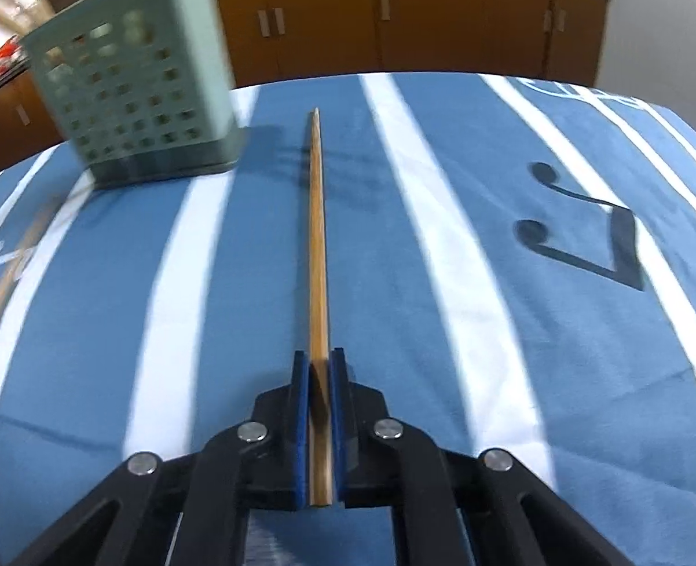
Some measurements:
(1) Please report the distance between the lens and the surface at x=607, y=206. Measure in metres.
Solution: 0.186
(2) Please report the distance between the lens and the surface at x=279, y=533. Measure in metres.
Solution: 0.095
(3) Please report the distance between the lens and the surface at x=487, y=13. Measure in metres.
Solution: 1.037
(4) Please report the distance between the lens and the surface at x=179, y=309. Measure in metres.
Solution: 0.153
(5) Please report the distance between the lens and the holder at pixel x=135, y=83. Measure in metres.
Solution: 0.158
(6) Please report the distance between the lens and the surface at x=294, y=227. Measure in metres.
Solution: 0.181
